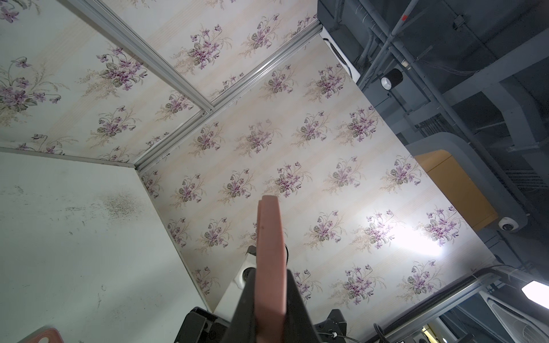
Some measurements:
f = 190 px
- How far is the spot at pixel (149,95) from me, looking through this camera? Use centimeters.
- Close to 62.8 centimeters.
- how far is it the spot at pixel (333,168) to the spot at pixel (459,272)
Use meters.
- Just about 0.546 meters.
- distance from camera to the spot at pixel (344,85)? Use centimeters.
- Roughly 79.8 centimeters from the viewpoint.
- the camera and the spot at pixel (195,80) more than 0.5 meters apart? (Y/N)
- Y
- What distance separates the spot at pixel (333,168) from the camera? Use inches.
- About 30.7 inches.
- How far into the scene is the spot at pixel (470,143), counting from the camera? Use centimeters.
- It's about 192.7 centimeters away.
